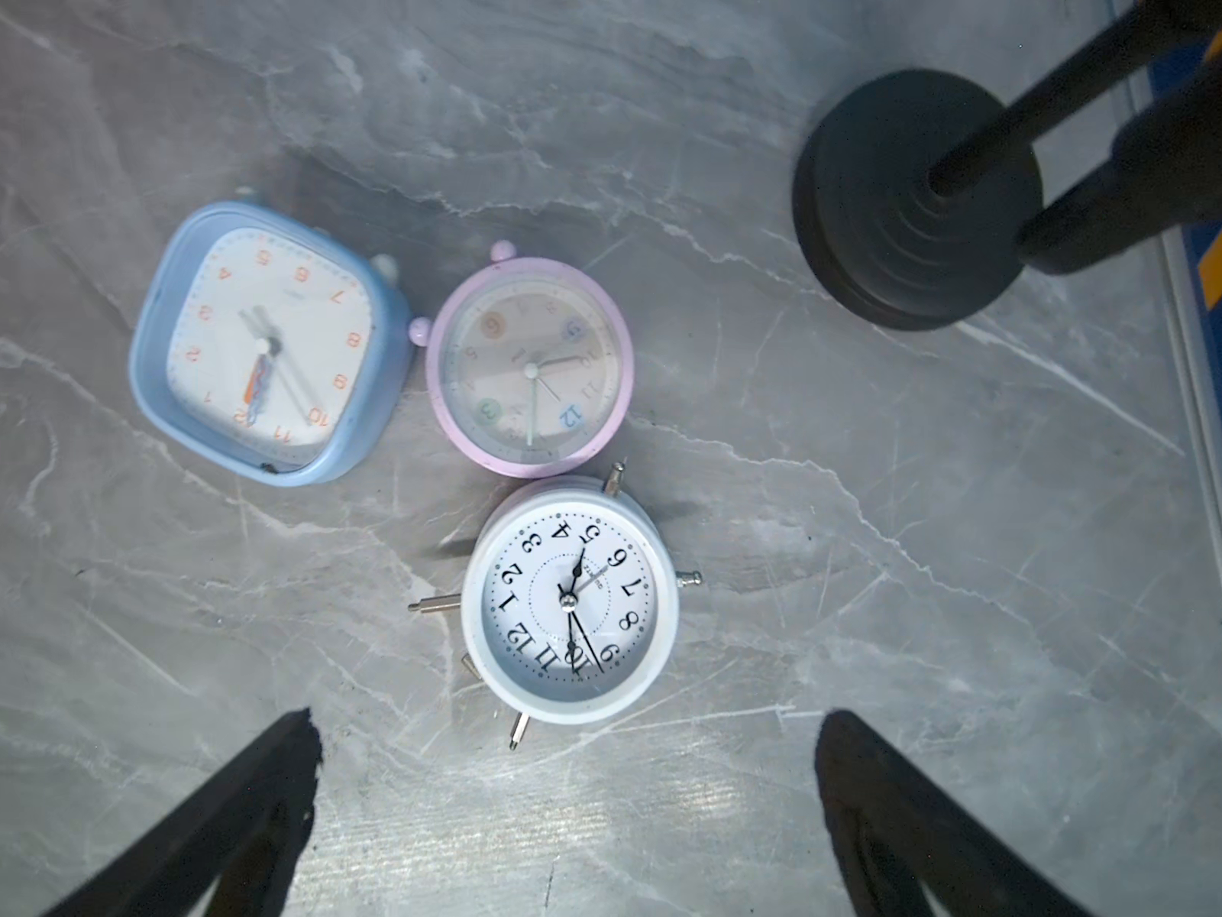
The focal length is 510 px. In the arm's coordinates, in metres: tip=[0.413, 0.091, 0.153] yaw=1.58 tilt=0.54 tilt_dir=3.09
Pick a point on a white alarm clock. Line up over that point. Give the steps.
White alarm clock: pixel (570, 594)
Going straight down, the gripper lands at: (561, 614)
Gap right in the image ~ 0.003 m
Gap up in the image ~ 0.007 m
Image right, in the arm's axes = (cos(yaw), sin(yaw)) = (cos(1.58), sin(1.58)) = (-0.009, 1.000)
Image up, in the arm's axes = (-sin(yaw), cos(yaw)) = (-1.000, -0.009)
Move = gap right * image right + gap up * image up = 0.003 * (-0.009, 1.000) + 0.007 * (-1.000, -0.009) = (-0.007, 0.003) m
Target = tip + move = (0.413, 0.091) + (-0.007, 0.003) = (0.406, 0.094) m
Length of the move = sqrt((-0.007)**2 + 0.003**2) = 0.008 m
Lined up before the move (within 0.02 m)? 0.008 < 0.02, so yes
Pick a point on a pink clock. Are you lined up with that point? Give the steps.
Pink clock: pixel (529, 348)
Going straight down, the gripper lands at: (561, 614)
Gap right in the image ~ -0.014 m
Gap up in the image ~ 0.100 m
Image right, in the arm's axes = (cos(yaw), sin(yaw)) = (cos(1.58), sin(1.58)) = (-0.009, 1.000)
Image up, in the arm's axes = (-sin(yaw), cos(yaw)) = (-1.000, -0.009)
Move = gap right * image right + gap up * image up = -0.014 * (-0.009, 1.000) + 0.100 * (-1.000, -0.009) = (-0.100, -0.015) m
Target = tip + move = (0.413, 0.091) + (-0.100, -0.015) = (0.313, 0.076) m
Length of the move = sqrt((-0.100)**2 + (-0.015)**2) = 0.101 m
Lined up (within 0.02 m)? 0.101 >= 0.02, so no
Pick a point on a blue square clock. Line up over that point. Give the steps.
Blue square clock: pixel (269, 351)
Going straight down, the gripper lands at: (561, 614)
Gap right in the image ~ -0.114 m
Gap up in the image ~ 0.093 m
Image right, in the arm's axes = (cos(yaw), sin(yaw)) = (cos(1.58), sin(1.58)) = (-0.009, 1.000)
Image up, in the arm's axes = (-sin(yaw), cos(yaw)) = (-1.000, -0.009)
Move = gap right * image right + gap up * image up = -0.114 * (-0.009, 1.000) + 0.093 * (-1.000, -0.009) = (-0.092, -0.115) m
Target = tip + move = (0.413, 0.091) + (-0.092, -0.115) = (0.321, -0.024) m
Length of the move = sqrt((-0.092)**2 + (-0.115)**2) = 0.147 m
Lined up before the move (within 0.02 m)? 0.147 >= 0.02, so no
